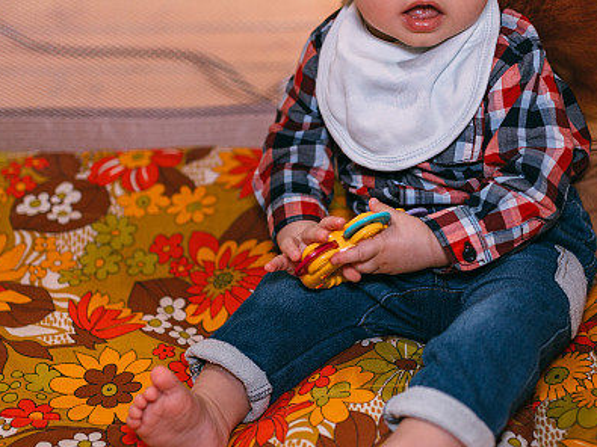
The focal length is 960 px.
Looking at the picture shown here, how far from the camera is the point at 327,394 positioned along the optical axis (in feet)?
3.25

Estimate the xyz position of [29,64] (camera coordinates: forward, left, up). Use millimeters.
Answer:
(1507, 418, 248)

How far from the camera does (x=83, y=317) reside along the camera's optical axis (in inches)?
45.3

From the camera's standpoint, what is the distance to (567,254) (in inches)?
41.5

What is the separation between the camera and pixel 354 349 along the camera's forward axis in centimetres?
107

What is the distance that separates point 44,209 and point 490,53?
65cm

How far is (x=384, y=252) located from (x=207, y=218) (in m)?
0.39

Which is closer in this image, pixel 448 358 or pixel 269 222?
pixel 448 358

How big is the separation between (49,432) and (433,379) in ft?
1.30

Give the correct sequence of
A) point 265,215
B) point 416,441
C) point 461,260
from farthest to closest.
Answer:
point 265,215
point 461,260
point 416,441

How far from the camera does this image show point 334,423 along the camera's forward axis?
95 centimetres

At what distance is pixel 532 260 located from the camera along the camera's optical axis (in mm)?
1013

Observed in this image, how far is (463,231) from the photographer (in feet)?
3.26

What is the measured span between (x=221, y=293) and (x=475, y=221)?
346 millimetres

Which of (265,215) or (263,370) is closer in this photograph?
(263,370)

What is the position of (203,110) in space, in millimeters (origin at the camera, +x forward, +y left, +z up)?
(1504, 148, 176)

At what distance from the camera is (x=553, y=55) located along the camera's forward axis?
1.12 m

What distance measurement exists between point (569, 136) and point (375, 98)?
215mm

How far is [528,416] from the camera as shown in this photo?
97 centimetres

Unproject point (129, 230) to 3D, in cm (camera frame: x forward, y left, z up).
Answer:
(129, 22, -1)

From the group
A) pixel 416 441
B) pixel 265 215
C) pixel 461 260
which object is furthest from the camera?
pixel 265 215

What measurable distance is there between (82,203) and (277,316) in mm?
435

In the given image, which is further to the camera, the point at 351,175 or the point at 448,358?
the point at 351,175
